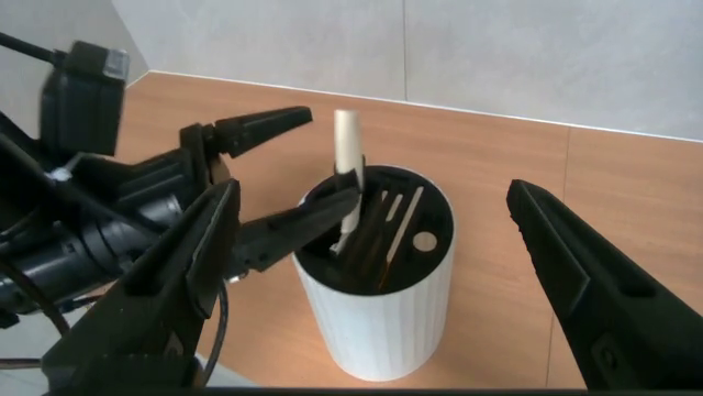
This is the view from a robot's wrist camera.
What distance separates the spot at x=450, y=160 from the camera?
64.9 centimetres

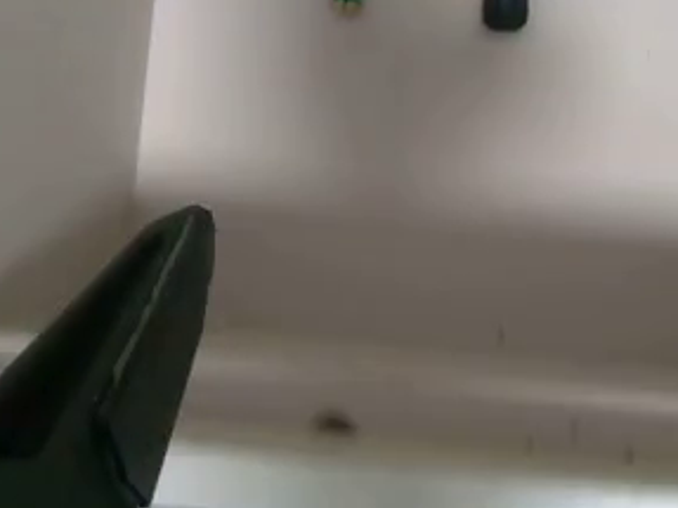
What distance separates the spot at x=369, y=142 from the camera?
37.7 centimetres

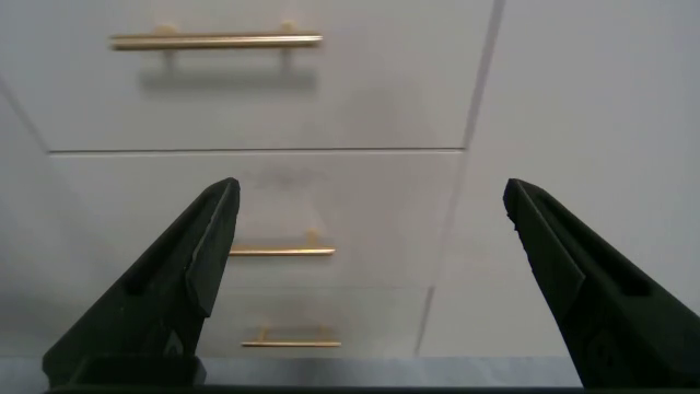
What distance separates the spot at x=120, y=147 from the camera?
34.0 centimetres

